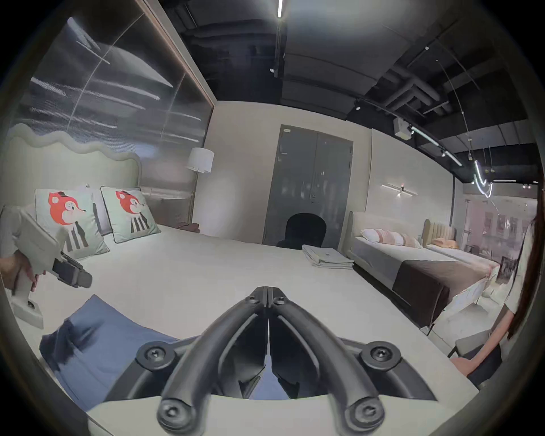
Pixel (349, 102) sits 2.1 metres from the camera.
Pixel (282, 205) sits 2.8 metres from the camera.
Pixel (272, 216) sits 2.8 metres from the camera.
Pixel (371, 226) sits 2.6 metres from the camera.
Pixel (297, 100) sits 2.4 metres from the camera.
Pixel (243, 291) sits 0.6 metres from the camera.
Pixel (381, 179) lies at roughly 2.8 metres from the camera.
